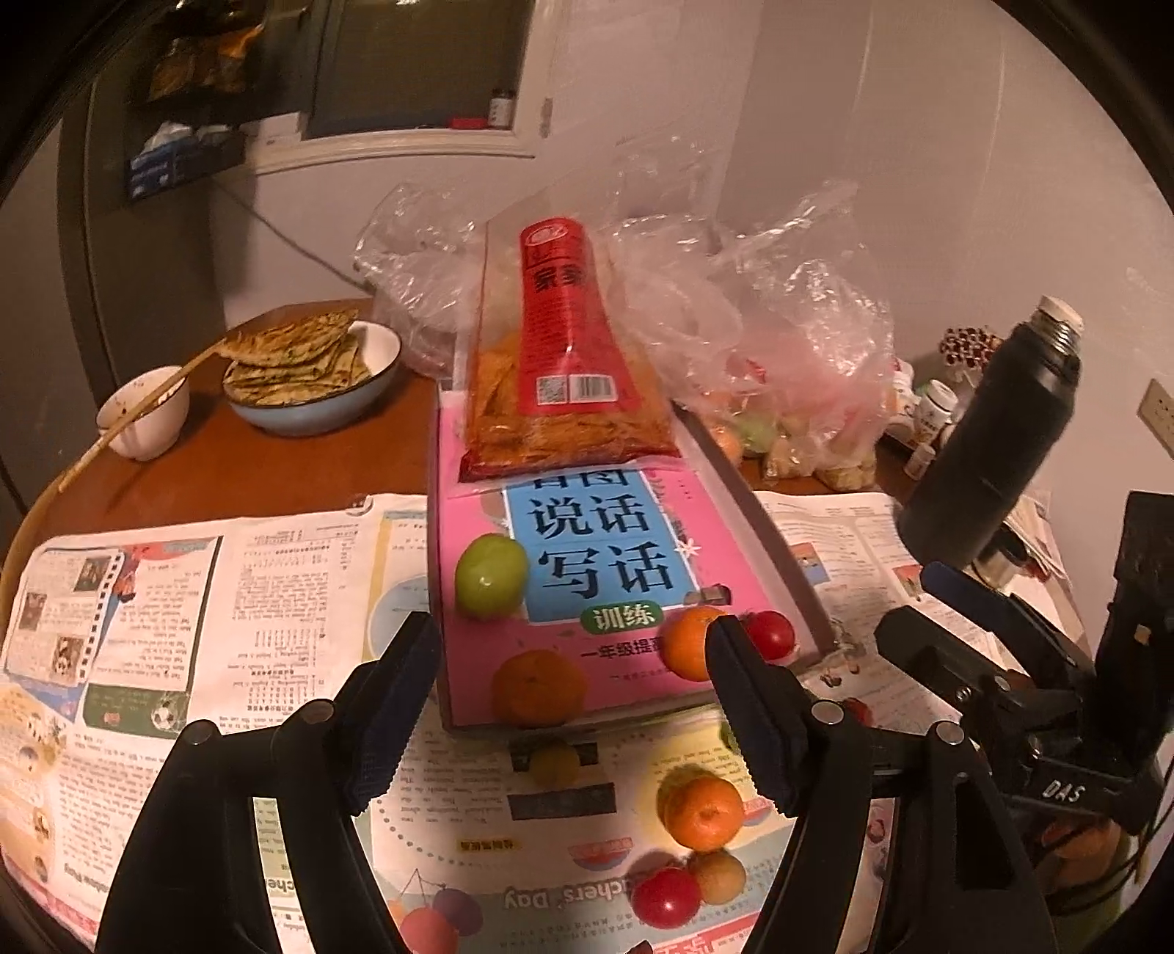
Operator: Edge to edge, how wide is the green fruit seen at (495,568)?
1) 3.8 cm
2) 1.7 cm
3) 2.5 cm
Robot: 1) 3.8 cm
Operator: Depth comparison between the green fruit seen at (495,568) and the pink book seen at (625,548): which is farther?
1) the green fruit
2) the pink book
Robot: 2) the pink book
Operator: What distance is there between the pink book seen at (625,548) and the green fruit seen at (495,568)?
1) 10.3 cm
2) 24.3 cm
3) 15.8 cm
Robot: 1) 10.3 cm
